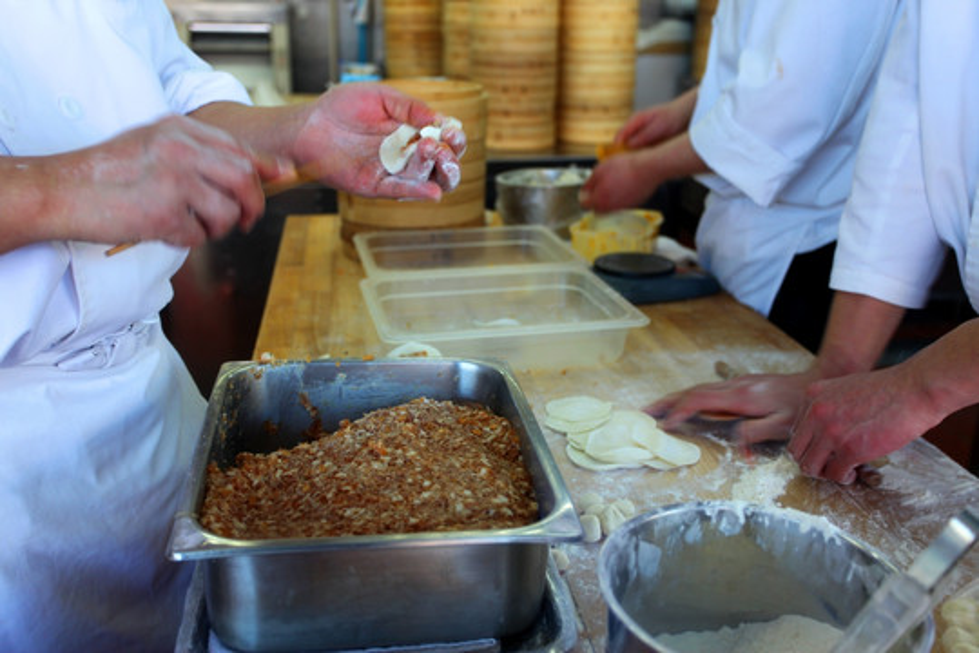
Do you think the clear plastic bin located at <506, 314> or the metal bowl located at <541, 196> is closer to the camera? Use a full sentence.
Depth-wise, of the clear plastic bin located at <506, 314> and the metal bowl located at <541, 196>, the nearer is the clear plastic bin.
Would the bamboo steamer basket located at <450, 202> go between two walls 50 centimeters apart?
yes
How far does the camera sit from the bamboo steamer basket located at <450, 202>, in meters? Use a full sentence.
From where the picture was taken, the bamboo steamer basket located at <450, 202> is about 1.952 meters away.
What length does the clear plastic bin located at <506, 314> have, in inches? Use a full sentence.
The true length of the clear plastic bin located at <506, 314>, not its pixel size, is 14.5 inches.
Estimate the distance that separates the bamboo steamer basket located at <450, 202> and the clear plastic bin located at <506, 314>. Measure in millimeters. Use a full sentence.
The Euclidean distance from the bamboo steamer basket located at <450, 202> to the clear plastic bin located at <506, 314> measures 312 millimeters.
